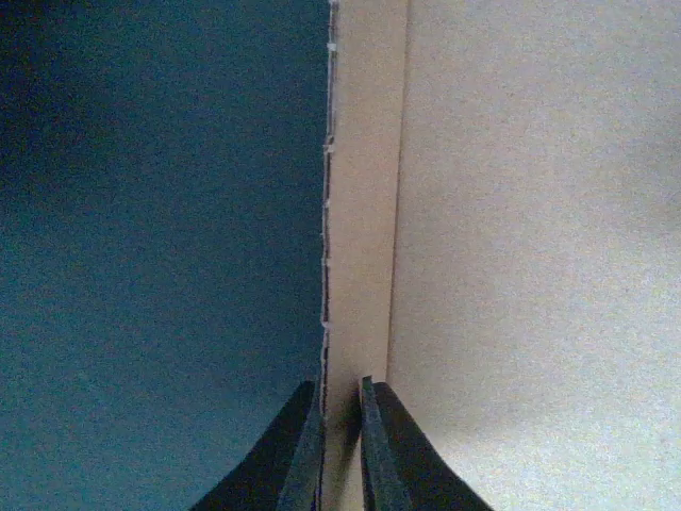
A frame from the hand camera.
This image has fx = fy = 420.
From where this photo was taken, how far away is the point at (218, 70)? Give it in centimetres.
roughly 13 cm
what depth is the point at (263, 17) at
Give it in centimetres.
roughly 13 cm
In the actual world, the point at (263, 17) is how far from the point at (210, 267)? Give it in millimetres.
roughly 79 mm
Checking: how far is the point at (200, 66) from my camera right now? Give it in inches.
roughly 5 in
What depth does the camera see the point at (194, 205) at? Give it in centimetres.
roughly 13 cm
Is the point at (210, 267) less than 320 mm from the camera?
yes
